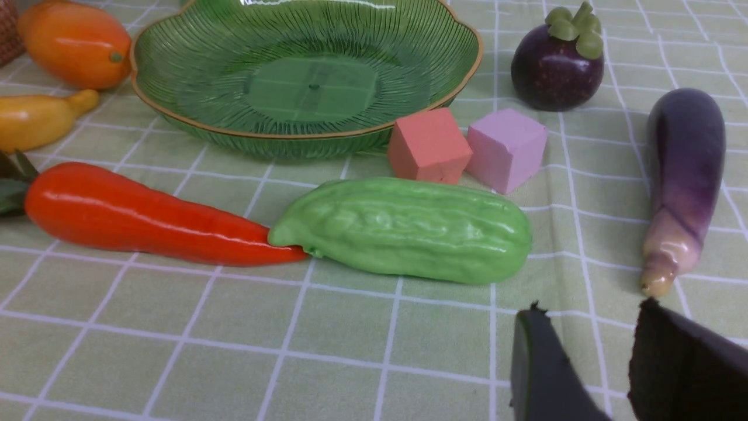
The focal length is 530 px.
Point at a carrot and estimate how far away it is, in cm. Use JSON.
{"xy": [145, 216], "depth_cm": 27.0}
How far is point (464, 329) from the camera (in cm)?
25.5
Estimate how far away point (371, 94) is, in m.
0.41
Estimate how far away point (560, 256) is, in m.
0.29
